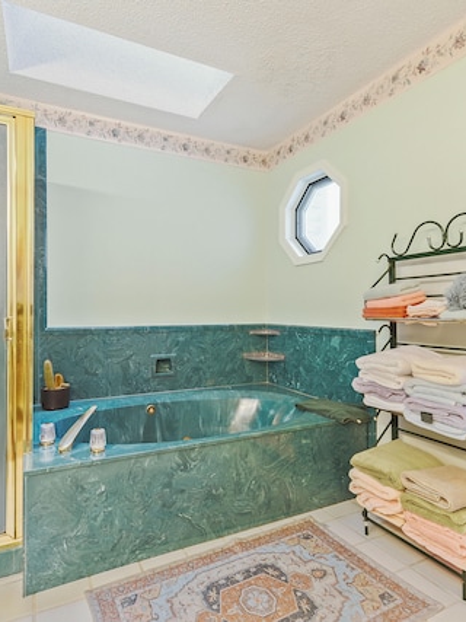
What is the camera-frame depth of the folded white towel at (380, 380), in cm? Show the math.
Edges: (358, 373), (406, 382)
Real size across the view ≈ 22.4 cm
Size in the image = sqrt((406 - 358)^2 + (382 - 373)^2) = 49 px
Focal length ≈ 370 px
Distance from the camera = focal length * real size / size in the image = 370 * 22.4 / 49 = 169.1 cm
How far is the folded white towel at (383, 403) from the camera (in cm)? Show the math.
Edges: (362, 398), (403, 409)
Real size across the view ≈ 19.8 cm
Size in the image = sqrt((403 - 362)^2 + (409 - 398)^2) = 42 px
Distance from the camera = focal length * real size / size in the image = 370 * 19.8 / 42 = 174.4 cm
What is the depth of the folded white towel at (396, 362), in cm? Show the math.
Edges: (358, 357), (432, 357)
Real size across the view ≈ 33.3 cm
Size in the image = 432 - 358 = 74 px
Distance from the camera = focal length * real size / size in the image = 370 * 33.3 / 74 = 166.5 cm
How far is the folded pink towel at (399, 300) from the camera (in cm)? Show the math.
Edges: (364, 305), (426, 296)
Real size across the view ≈ 28.7 cm
Size in the image = sqrt((426 - 364)^2 + (305 - 296)^2) = 63 px
Distance from the camera = focal length * real size / size in the image = 370 * 28.7 / 63 = 168.6 cm
